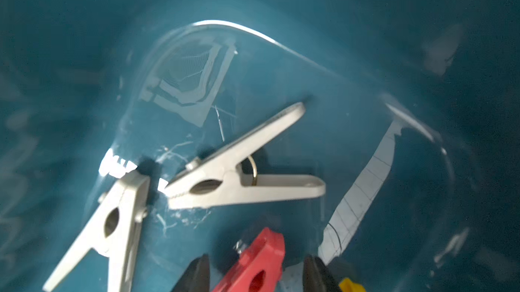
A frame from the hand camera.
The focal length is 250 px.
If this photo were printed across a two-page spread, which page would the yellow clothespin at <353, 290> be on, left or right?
right
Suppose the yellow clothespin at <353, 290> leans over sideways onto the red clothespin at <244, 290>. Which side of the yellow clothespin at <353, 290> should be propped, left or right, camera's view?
left
